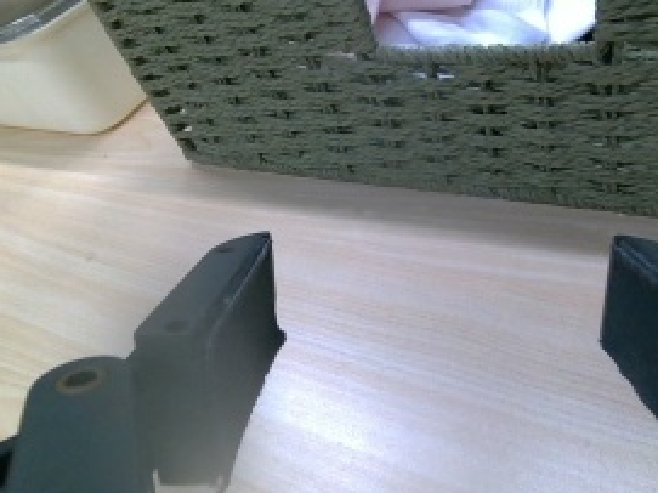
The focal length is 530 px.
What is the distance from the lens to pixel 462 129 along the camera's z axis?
0.208 m

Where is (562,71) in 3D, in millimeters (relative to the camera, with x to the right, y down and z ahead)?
(79, -60, 170)

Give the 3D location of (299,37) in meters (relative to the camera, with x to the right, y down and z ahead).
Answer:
(-0.011, -0.085, 0.214)

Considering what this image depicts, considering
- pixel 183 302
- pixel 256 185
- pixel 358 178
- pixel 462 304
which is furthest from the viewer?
pixel 256 185

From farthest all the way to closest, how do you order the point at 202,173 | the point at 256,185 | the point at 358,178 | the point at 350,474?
the point at 202,173
the point at 256,185
the point at 358,178
the point at 350,474

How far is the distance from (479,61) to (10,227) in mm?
293

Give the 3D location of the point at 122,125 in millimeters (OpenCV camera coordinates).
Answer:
(-143, -85, 386)

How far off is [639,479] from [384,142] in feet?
0.524

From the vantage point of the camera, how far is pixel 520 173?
0.210 meters

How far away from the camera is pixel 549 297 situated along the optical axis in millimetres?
187

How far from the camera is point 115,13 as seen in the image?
0.257m

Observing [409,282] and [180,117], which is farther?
[180,117]

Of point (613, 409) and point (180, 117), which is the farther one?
point (180, 117)

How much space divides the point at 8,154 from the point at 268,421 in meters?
0.325

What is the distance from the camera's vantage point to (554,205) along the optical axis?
0.698 ft

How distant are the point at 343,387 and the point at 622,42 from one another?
0.149 metres

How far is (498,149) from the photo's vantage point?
8.14 inches

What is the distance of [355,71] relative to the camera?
213mm

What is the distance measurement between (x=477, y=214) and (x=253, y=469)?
0.133 m

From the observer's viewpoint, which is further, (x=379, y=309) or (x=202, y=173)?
(x=202, y=173)

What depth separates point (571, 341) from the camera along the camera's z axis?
17.4 cm

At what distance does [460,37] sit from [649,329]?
0.702 feet

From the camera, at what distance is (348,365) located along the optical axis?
7.81 inches
